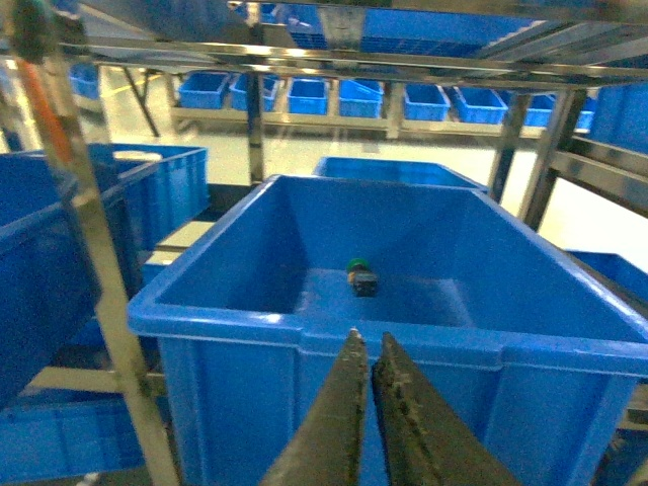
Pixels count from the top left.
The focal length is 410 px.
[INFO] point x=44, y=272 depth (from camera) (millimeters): 432
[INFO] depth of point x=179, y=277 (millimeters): 310
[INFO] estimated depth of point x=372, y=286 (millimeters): 661
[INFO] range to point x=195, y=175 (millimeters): 1030
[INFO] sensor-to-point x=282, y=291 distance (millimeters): 666
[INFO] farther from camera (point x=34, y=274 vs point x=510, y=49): point x=510, y=49
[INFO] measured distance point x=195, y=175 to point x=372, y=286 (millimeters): 604
